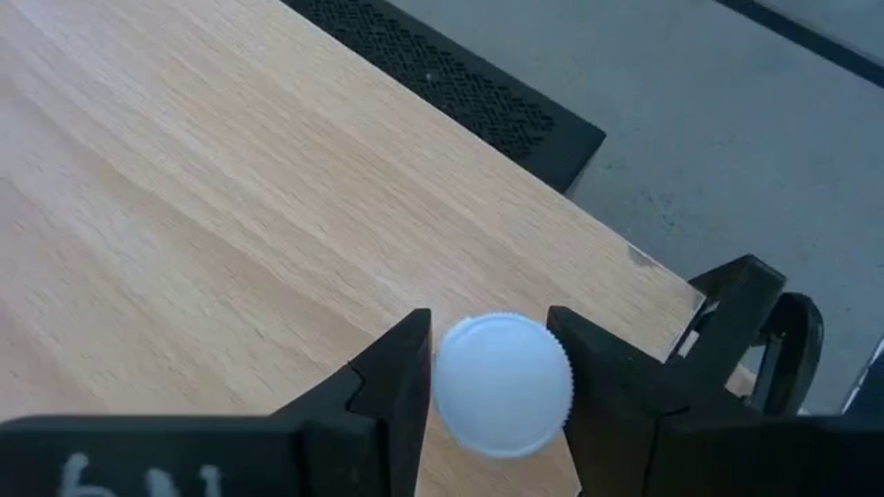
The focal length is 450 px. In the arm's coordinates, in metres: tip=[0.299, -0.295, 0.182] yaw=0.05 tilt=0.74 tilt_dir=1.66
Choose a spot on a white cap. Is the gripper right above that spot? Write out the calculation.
White cap: at (502, 374)
Spot straight below the gripper: (492, 327)
Offset right in the picture ≈ -0.001 m
Offset up in the picture ≈ -0.014 m
Picture right, in the arm's axes = (cos(yaw), sin(yaw)) = (cos(0.05), sin(0.05)) = (0.999, 0.050)
Picture up, in the arm's axes = (-sin(yaw), cos(yaw)) = (-0.050, 0.999)
Move = offset right × picture right + offset up × picture up = -0.001 × (0.999, 0.050) + (-0.014) × (-0.050, 0.999) = (0.000, -0.014) m
New position = tip + move = (0.299, -0.295) + (0.000, -0.014) = (0.299, -0.309) m
Length of the move = √(0.000² + (-0.014)²) = 0.014 m
Lined up (within 0.02 m)? 0.014 < 0.02, so yes
